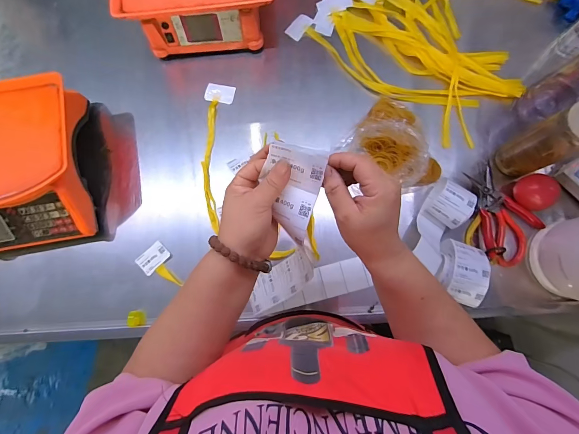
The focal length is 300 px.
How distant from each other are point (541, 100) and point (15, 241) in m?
1.09

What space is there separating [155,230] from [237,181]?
1.189 ft

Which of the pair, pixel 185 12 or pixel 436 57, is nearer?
pixel 185 12

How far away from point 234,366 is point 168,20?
64.6cm

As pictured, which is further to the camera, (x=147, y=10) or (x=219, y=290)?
(x=147, y=10)

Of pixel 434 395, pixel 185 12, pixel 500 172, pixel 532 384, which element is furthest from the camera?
pixel 500 172

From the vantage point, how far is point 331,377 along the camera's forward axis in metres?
0.26

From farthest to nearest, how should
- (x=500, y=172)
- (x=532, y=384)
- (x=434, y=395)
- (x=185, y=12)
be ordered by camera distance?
(x=500, y=172) > (x=185, y=12) > (x=532, y=384) > (x=434, y=395)

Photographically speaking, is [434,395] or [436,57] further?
[436,57]

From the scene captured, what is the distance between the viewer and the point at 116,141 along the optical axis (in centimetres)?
70.1

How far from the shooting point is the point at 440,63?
650mm

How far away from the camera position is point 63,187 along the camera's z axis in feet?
1.78

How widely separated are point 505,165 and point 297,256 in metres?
0.47

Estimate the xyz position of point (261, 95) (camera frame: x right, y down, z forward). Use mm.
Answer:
(-61, -263, 657)

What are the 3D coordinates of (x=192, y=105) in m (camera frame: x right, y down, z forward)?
(-0.208, -0.238, 0.653)

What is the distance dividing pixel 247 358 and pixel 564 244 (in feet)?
2.03

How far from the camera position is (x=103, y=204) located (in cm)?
64.3

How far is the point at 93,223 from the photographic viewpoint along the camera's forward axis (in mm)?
592

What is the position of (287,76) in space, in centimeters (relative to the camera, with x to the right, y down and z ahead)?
(-0.5, -30.5, 66.5)

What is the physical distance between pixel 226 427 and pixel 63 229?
55.6 cm

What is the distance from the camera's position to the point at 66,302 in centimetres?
61.6

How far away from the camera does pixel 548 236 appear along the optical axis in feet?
1.93

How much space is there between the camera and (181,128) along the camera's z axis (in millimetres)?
649
